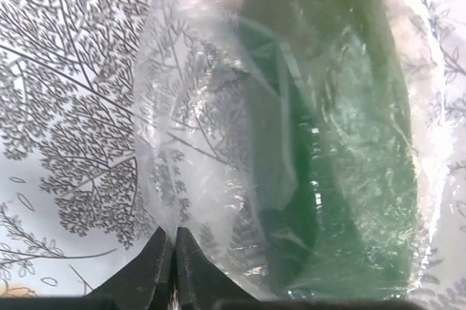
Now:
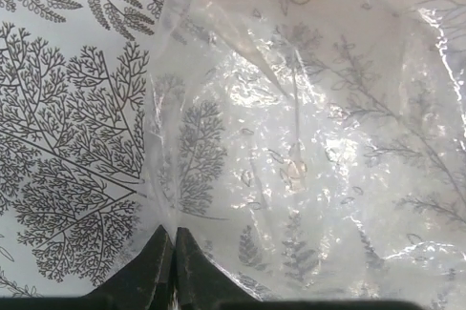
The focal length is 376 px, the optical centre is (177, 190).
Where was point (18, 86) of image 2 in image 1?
[59, 8]
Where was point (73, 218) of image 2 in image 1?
[105, 165]
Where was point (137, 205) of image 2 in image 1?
[179, 154]
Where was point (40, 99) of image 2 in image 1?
[83, 26]
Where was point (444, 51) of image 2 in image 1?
out of view
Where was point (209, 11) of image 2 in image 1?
out of view
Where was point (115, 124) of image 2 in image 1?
[164, 61]
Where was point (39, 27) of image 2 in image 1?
out of view
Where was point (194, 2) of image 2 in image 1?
out of view
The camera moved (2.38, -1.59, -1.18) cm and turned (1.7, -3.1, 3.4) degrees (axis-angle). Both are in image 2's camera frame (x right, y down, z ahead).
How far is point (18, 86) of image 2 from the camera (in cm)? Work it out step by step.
Same point in image 1: (59, 8)
Lens distortion: small
Corrected for the turn = (59, 8) rotated by (-1.7, 3.1, -3.4) degrees = (73, 31)
Disparity in x = 73 - 18 = 55 px
Pixels from centre = 73 - 177 = -104 px
Depth = (focal length * move right - pixels from centre * move ahead) / disparity = (376 * 2.38 - (-104) * (-1.18)) / 55 = (894.88 - 122.72) / 55 = 772.16 / 55 = 14.0 cm
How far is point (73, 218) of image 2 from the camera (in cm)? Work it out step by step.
Same point in image 1: (105, 165)
Lens distortion: small
Corrected for the turn = (105, 165) rotated by (-1.7, 3.1, -3.4) degrees = (125, 180)
Disparity in x = 125 - 73 = 52 px
Pixels from centre = 125 - 177 = -52 px
Depth = (focal length * move right - pixels from centre * move ahead) / disparity = (376 * 2.38 - (-52) * (-1.18)) / 52 = (894.88 - 61.36) / 52 = 833.52 / 52 = 16.0 cm
